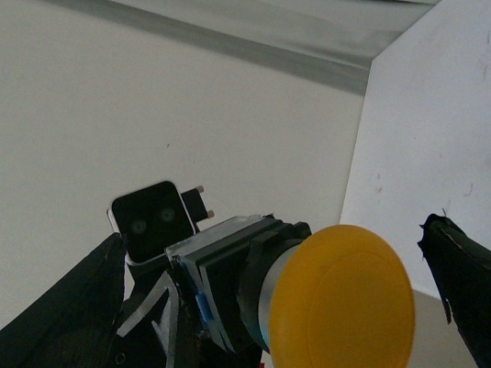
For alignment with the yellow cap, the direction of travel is right.
